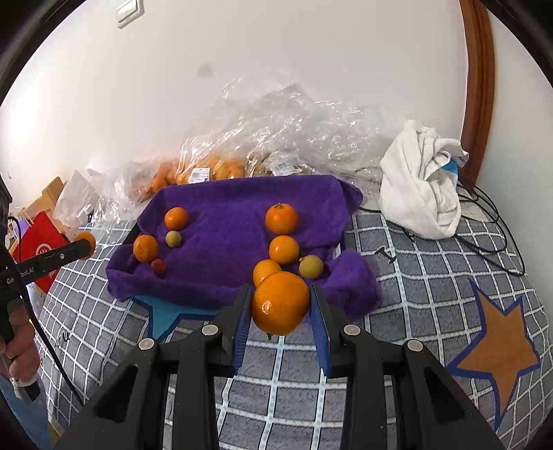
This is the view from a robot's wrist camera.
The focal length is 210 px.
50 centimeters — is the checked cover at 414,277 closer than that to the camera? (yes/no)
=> Yes.
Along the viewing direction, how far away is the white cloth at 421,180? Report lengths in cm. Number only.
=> 23.0
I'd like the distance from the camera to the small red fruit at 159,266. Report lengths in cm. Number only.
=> 25.1
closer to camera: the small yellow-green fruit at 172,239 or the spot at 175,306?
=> spot at 175,306
